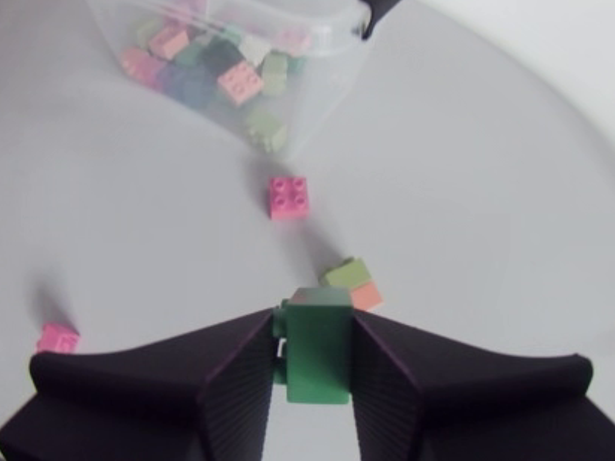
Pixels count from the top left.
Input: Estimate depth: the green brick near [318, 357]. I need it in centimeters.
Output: Roughly 9.2 cm.
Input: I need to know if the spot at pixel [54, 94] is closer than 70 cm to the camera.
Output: Yes.
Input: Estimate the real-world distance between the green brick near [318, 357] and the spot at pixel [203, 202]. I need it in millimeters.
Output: Roughly 225 mm.
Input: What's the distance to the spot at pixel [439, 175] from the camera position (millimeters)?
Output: Roughly 326 mm.
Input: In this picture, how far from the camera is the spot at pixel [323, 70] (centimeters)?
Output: Roughly 19.1 cm.
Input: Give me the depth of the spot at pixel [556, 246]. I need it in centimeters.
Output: Roughly 31.8 cm.
